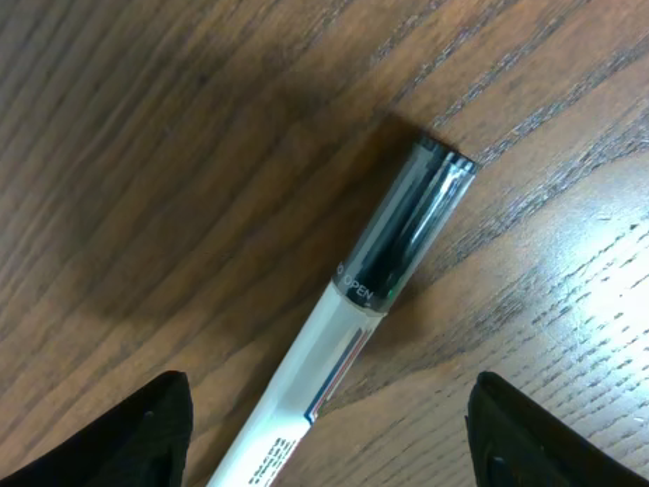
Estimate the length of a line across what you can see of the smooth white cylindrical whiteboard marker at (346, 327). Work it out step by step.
Actual span ≈ 1.4 cm
Edges: (315, 308), (366, 340)
Apparent span = √((366 - 315)² + (340 - 308)²) = 60 px
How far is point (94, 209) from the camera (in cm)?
12.5
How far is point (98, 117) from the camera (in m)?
0.118
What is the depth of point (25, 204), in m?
0.129
